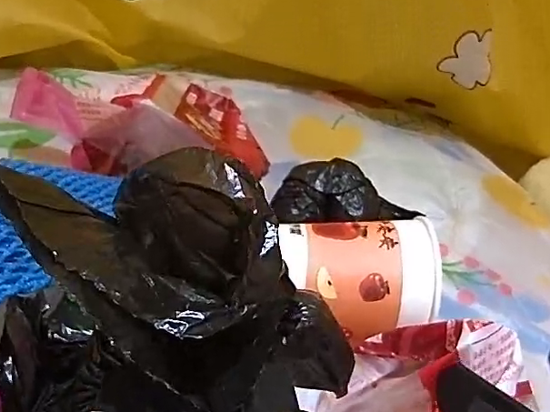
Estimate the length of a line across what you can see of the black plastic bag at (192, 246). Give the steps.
Physical size: about 3.7 cm
Edge pixels: (95, 323), (262, 192)
Size in the image = sqrt((262 - 95)^2 + (323 - 192)^2) = 212 px
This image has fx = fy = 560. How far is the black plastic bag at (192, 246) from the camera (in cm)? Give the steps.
Distance = focal length * physical size / size in the image = 560 * 3.7 / 212 = 9.8 cm
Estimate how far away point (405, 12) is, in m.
0.427
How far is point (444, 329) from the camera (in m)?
0.169
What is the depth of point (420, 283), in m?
0.222
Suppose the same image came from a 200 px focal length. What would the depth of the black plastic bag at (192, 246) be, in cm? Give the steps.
Distance = focal length * physical size / size in the image = 200 * 3.7 / 212 = 3.5 cm
